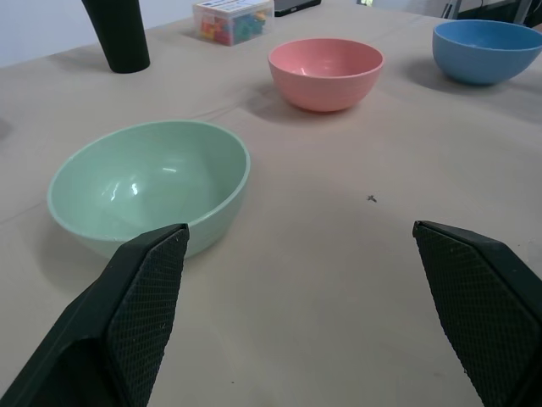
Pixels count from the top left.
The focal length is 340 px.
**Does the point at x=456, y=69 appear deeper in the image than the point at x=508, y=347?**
Yes

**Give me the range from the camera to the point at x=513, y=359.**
62mm

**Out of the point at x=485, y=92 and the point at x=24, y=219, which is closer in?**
The point at x=24, y=219

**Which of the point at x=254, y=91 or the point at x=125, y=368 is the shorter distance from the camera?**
The point at x=125, y=368

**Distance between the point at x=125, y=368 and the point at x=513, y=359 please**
73mm

